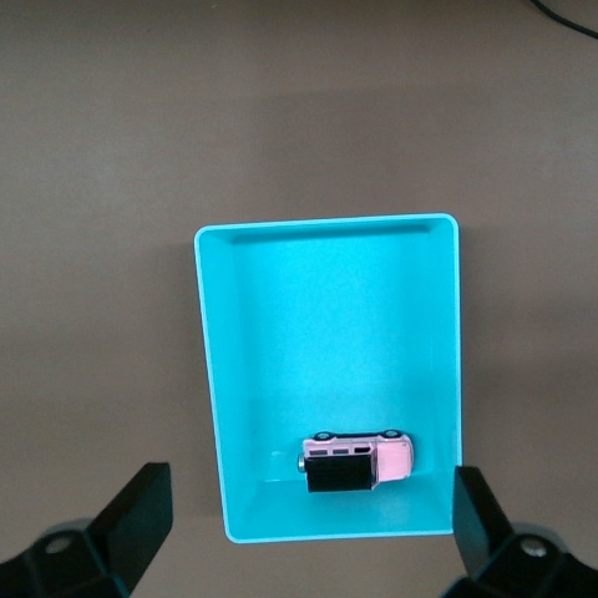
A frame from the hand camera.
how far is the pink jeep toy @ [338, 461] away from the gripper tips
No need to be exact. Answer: about 37 centimeters
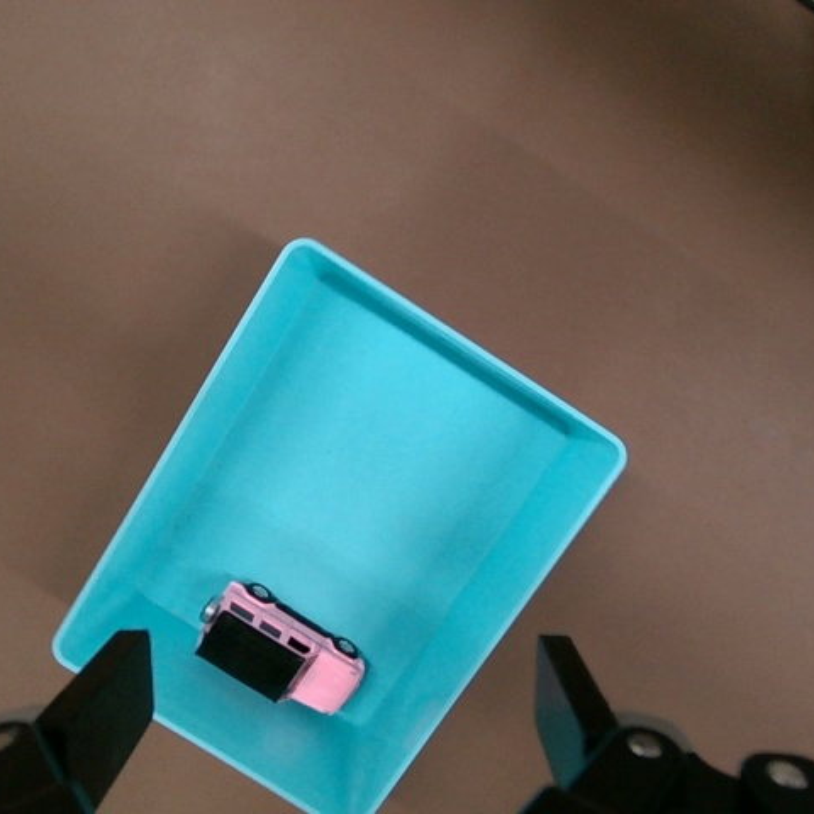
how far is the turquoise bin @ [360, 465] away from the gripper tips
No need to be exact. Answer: about 33 centimeters
